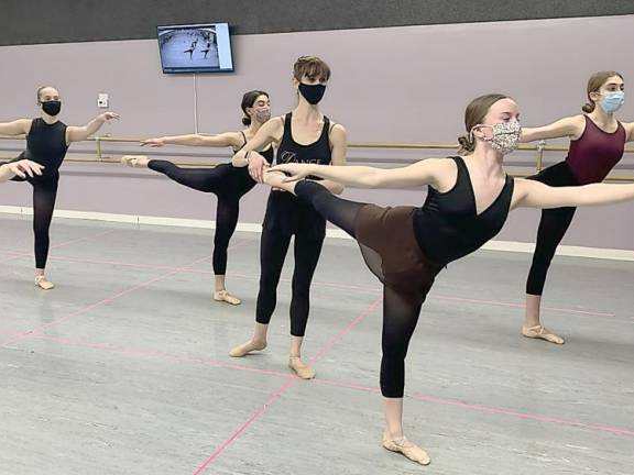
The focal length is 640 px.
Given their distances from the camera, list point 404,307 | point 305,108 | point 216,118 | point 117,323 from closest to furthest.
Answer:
point 404,307, point 305,108, point 117,323, point 216,118

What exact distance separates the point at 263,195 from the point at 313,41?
1592 millimetres

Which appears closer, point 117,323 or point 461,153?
point 461,153

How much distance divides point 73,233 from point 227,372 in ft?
13.2

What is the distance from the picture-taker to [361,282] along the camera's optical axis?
15.9 feet

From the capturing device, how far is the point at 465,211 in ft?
6.71

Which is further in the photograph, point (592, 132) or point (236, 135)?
point (236, 135)

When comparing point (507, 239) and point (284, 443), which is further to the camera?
point (507, 239)

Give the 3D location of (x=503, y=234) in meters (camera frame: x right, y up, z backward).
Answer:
(1.69, 0.02, -5.89)

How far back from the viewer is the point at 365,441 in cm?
252

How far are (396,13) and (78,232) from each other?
3.83 m

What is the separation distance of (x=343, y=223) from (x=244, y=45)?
4587 millimetres

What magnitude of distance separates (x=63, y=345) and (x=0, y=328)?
558 mm

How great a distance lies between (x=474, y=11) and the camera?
18.4 feet

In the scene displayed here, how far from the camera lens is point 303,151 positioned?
2.82 m

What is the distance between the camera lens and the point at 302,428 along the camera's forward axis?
262 centimetres

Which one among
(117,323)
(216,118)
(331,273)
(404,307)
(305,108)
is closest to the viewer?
(404,307)

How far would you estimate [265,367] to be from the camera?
3.22m

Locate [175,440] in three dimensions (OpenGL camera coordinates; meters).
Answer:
(-0.56, -0.80, -2.51)

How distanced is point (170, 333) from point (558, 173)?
2318 millimetres

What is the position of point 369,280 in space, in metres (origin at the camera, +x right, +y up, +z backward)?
(0.39, -0.33, -4.88)

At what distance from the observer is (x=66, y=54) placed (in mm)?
7132

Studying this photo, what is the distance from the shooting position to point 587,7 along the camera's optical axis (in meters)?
5.33
